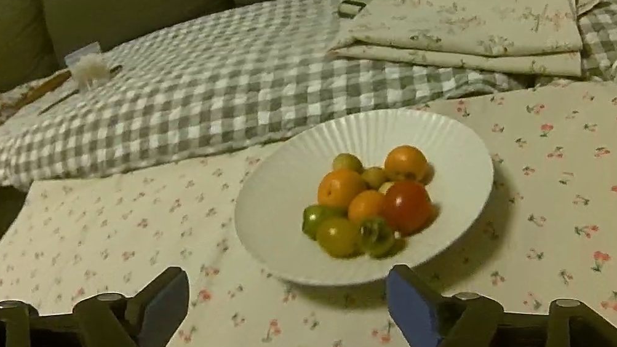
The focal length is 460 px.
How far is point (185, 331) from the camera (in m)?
0.344
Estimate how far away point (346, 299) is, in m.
0.319
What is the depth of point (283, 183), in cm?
42.0
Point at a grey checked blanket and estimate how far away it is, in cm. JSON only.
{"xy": [196, 103], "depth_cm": 58.3}
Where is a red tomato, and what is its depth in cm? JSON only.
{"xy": [408, 207], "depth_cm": 31.8}
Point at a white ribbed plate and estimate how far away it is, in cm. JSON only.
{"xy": [461, 170], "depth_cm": 35.2}
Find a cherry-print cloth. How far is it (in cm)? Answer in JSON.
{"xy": [565, 232], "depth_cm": 28.9}
